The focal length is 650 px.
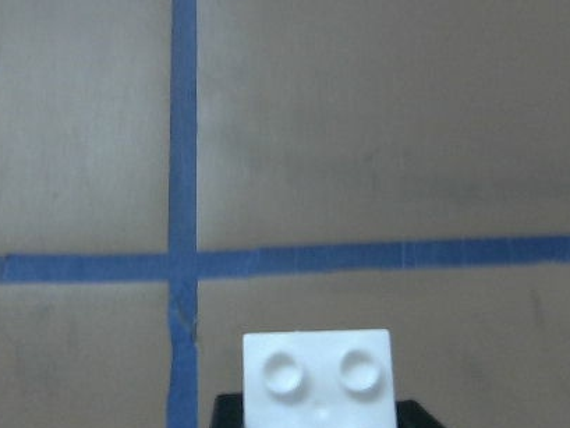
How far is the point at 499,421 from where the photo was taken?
0.21 m

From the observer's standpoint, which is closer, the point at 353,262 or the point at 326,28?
the point at 353,262

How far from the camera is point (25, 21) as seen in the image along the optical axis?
25.2cm

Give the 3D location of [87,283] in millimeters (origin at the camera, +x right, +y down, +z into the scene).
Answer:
(-68, 24, 223)

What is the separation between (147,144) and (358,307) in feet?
0.32

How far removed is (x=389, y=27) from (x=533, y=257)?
0.10 meters

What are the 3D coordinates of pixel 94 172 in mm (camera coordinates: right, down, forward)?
(-69, -15, 234)

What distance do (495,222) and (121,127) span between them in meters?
0.14

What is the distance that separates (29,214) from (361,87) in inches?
5.12

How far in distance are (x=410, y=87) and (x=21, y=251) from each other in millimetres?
153

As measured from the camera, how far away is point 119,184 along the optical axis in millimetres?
233

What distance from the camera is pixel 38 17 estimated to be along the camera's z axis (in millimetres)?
253

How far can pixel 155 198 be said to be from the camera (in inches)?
9.12

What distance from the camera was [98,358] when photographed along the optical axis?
21.6 cm

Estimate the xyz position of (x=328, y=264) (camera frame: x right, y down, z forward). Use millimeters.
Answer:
(15, 17, 225)

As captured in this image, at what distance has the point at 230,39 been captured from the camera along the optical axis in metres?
0.25

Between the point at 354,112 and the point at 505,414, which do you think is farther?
the point at 354,112

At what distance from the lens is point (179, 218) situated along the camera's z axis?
0.754ft

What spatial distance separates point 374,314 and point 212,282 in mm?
56

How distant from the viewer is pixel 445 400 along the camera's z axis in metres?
0.21

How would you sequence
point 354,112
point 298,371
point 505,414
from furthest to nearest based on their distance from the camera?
1. point 354,112
2. point 505,414
3. point 298,371

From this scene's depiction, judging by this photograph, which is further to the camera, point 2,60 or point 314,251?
point 2,60

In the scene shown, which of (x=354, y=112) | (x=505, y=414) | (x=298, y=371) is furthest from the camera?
(x=354, y=112)
